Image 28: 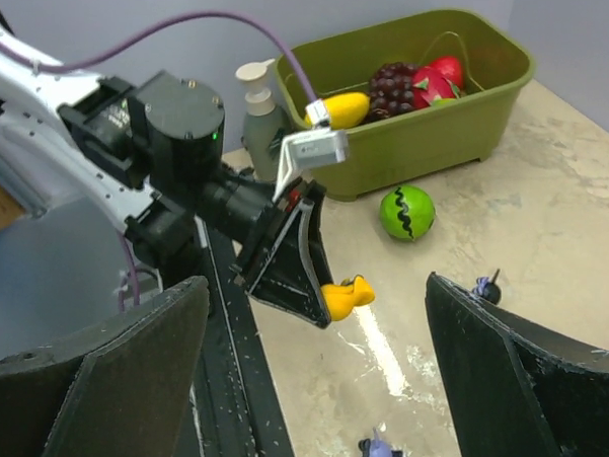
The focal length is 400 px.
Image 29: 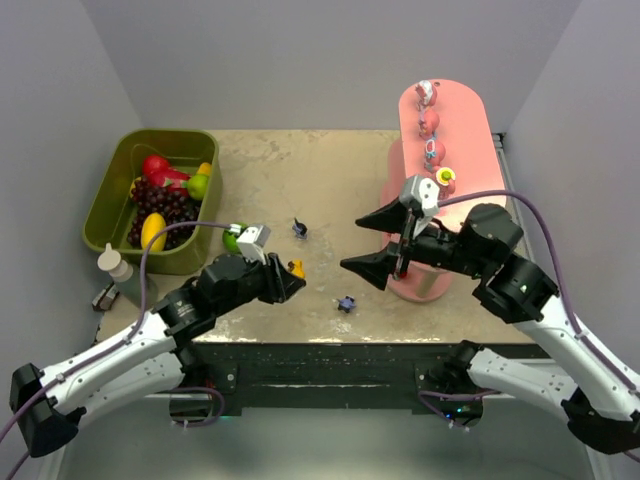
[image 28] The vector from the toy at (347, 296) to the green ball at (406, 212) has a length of 23.9 centimetres.
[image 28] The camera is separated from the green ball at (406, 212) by 56.4 centimetres.
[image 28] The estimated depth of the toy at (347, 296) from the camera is 36.8 centimetres.
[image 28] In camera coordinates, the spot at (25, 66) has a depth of 38.5 centimetres.
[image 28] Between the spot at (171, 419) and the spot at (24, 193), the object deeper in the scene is the spot at (24, 193).
